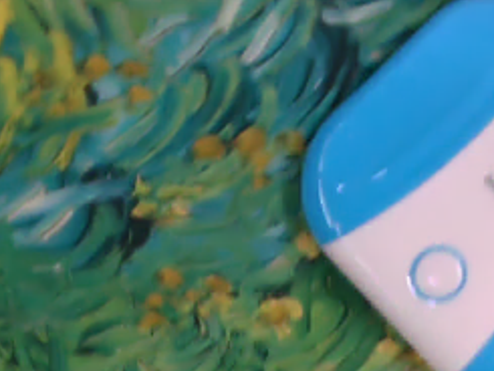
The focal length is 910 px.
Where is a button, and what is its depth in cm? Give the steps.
Position in the image: (438, 271)
Endpoints: (437, 246), (437, 301)
Span in the image = 301 − 246 = 55 px
Physical span ≈ 2.6 cm
Distance from the camera = focal length × physical span ÷ span in the image = 910 × 2.6 ÷ 55 = 43.0 cm
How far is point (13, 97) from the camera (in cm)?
43.9
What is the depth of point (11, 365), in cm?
44.7
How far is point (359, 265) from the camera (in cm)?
43.8
